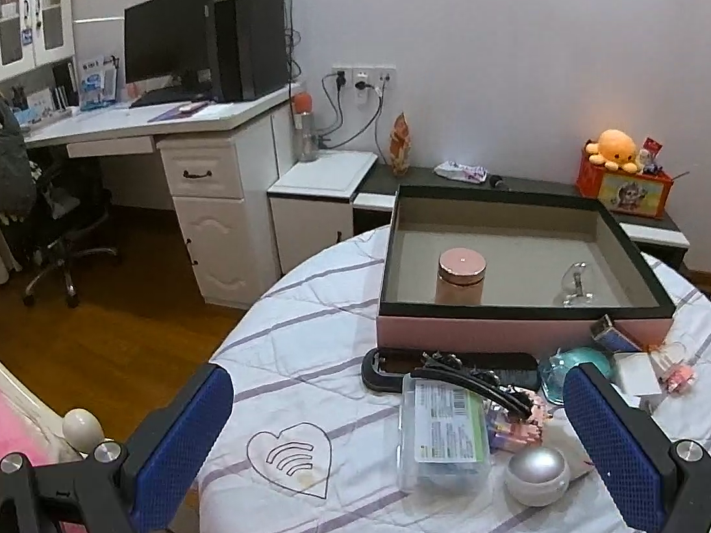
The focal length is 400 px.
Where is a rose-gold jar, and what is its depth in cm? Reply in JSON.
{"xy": [463, 267], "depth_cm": 36.8}
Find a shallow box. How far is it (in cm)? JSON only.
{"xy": [528, 237], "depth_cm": 51.7}
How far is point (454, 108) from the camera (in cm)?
143.2
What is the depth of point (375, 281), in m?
0.44
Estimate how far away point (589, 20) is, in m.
1.15
